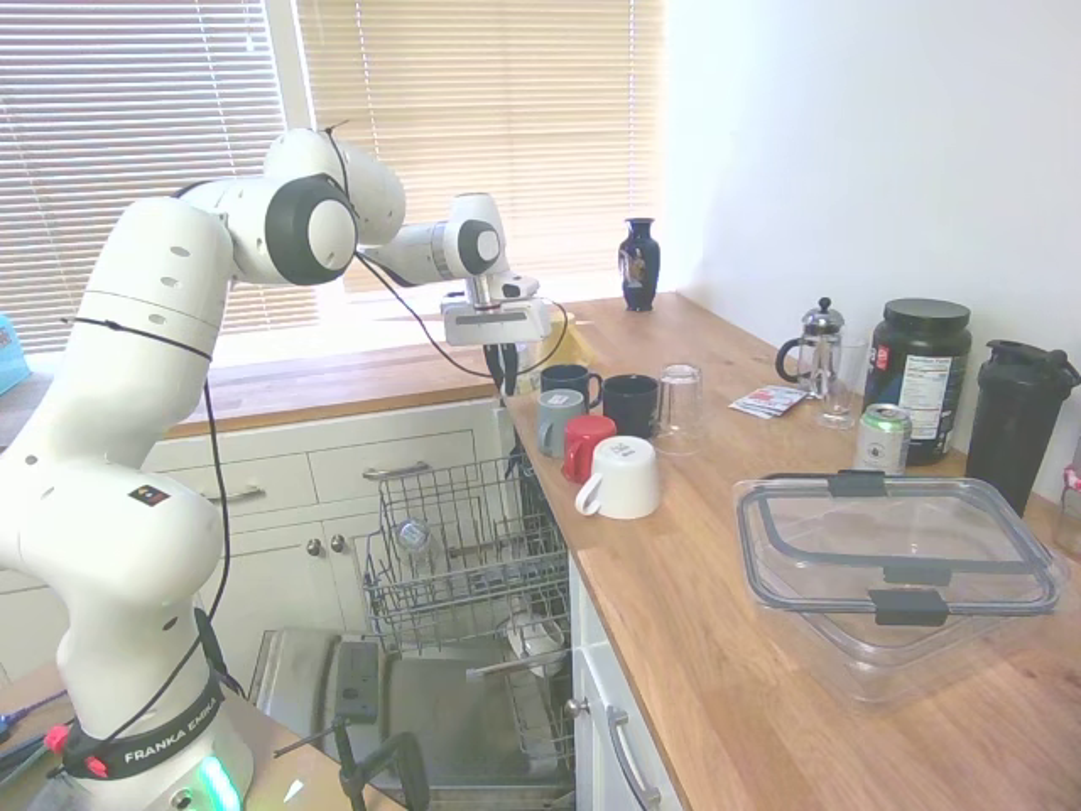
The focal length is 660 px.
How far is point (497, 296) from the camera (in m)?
1.11
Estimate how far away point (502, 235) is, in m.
1.11
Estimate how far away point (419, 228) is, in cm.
103.8
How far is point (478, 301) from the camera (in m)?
1.12
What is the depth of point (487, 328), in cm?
116.4
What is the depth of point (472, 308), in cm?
116.1
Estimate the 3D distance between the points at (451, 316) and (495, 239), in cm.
18.3
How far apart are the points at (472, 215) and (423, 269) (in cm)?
11.6
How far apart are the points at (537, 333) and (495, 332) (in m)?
0.08
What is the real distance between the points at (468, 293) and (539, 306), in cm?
12.3
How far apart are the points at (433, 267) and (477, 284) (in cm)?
10.2
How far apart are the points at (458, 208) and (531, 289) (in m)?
0.17
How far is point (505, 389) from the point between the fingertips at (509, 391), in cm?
0.7
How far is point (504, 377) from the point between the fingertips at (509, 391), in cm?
2.7
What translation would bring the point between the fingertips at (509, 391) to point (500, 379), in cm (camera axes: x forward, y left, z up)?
-1.6, 1.5, 2.1
